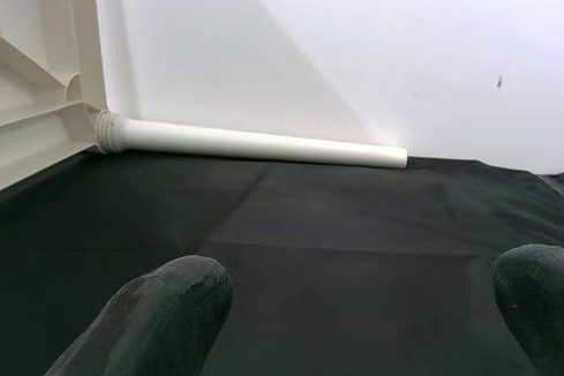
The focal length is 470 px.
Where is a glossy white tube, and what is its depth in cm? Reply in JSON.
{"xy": [119, 132], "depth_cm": 58.3}
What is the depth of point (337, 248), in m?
0.36
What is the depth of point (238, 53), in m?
0.58
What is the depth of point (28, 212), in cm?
39.7
